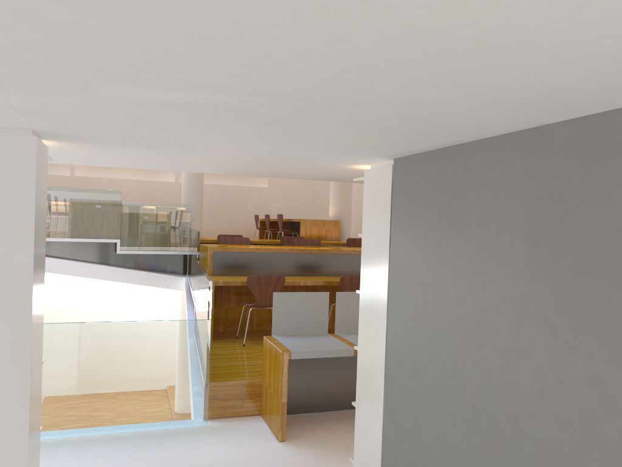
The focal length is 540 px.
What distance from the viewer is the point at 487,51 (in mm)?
1062

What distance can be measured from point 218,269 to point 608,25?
528 cm

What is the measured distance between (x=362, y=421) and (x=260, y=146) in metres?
1.63

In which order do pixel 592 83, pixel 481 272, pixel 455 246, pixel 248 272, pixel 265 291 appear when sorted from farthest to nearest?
pixel 248 272 → pixel 265 291 → pixel 455 246 → pixel 481 272 → pixel 592 83

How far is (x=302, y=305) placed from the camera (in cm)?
420

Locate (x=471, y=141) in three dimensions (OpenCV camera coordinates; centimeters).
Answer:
(63, -36, 213)

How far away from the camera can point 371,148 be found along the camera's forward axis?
2.43m

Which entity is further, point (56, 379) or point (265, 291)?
point (265, 291)

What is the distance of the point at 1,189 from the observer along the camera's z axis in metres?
2.20

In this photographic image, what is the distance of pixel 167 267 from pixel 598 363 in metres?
8.13

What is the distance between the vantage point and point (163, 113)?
5.88 feet

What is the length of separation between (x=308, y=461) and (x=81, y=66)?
282 cm

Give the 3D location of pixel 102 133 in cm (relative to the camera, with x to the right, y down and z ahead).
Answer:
(-88, -42, 227)

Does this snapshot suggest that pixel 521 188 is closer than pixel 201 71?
No

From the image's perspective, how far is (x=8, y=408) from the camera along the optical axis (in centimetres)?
223

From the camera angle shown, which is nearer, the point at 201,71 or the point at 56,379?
the point at 201,71

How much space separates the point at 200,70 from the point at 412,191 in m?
1.50

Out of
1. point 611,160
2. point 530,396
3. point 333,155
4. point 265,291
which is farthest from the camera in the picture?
point 265,291

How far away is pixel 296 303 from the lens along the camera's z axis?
165 inches

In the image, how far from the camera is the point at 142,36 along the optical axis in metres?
1.04

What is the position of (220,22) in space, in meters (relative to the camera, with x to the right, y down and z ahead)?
(-0.16, -0.37, 0.95)

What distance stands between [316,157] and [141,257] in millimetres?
6668

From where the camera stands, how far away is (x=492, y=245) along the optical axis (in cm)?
199
